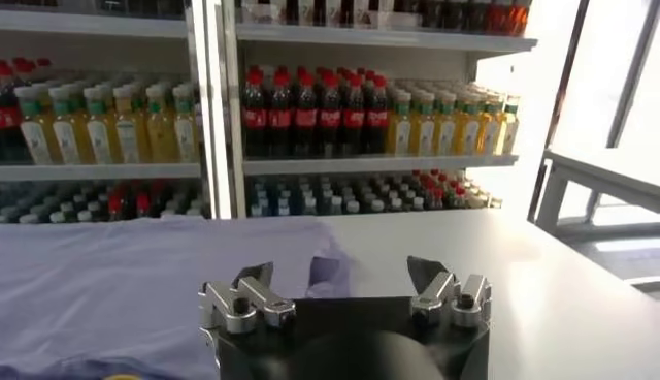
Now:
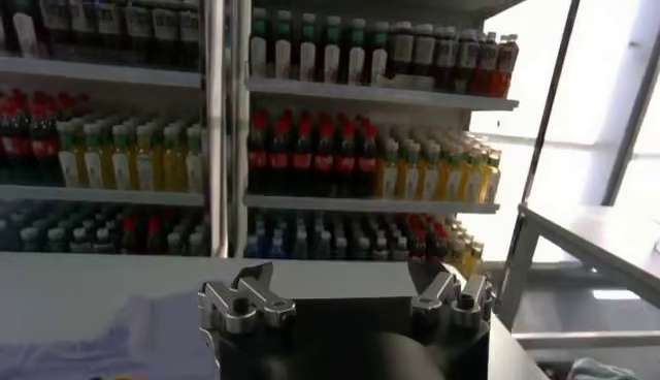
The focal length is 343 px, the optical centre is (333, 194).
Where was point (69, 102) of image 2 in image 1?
[27, 68]
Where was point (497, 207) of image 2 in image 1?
[515, 158]
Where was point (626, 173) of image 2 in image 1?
[628, 122]
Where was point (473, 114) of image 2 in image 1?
[480, 63]
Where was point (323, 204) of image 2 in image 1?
[330, 167]
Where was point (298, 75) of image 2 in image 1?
[296, 19]
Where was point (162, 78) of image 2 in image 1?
[137, 28]
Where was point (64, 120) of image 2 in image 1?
[23, 85]
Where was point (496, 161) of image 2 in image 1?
[514, 108]
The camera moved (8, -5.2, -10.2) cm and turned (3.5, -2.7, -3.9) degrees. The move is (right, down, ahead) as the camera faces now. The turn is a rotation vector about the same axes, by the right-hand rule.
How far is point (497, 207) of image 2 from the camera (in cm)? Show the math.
Match in image 1: (515, 158)
Lens distortion: small
Corrected for the turn = (515, 158) rotated by (-3.5, 2.7, 3.9) degrees = (537, 192)
Parallax in x = 537 - 497 = 40 px
Pixels from centre = 537 - 333 = 204 px
Depth = (focal length * move right - pixels from centre * move ahead) / parallax = (343 * 8 - 204 * (-10.2)) / 40 = (2744 - (-2080.8)) / 40 = 4824.8 / 40 = 120.6 cm
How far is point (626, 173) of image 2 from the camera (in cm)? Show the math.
Match in image 1: (628, 122)
Lens distortion: small
Corrected for the turn = (628, 122) rotated by (-3.5, 2.7, 3.9) degrees = (658, 162)
Parallax in x = 658 - 626 = 32 px
Pixels from centre = 658 - 333 = 325 px
Depth = (focal length * move right - pixels from centre * move ahead) / parallax = (343 * 8 - 325 * (-10.2)) / 32 = (2744 - (-3315)) / 32 = 6059 / 32 = 189.3 cm
